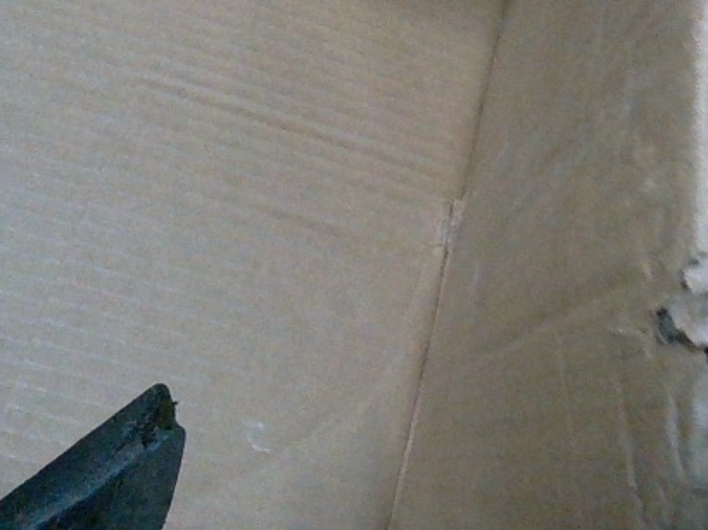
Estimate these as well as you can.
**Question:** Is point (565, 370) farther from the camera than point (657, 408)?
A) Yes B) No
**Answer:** A

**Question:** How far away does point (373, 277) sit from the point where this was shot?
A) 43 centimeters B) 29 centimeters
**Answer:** B

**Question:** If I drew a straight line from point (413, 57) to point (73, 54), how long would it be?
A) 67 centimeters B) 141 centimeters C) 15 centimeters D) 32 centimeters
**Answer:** C

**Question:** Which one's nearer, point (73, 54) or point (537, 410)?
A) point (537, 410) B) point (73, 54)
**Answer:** A

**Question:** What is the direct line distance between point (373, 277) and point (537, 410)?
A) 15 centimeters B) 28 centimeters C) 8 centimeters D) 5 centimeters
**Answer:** A

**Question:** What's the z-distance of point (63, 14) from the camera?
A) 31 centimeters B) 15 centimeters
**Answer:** A

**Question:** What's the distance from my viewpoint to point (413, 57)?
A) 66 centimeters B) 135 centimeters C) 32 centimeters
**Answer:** C

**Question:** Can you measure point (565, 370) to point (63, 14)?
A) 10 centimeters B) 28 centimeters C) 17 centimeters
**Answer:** B

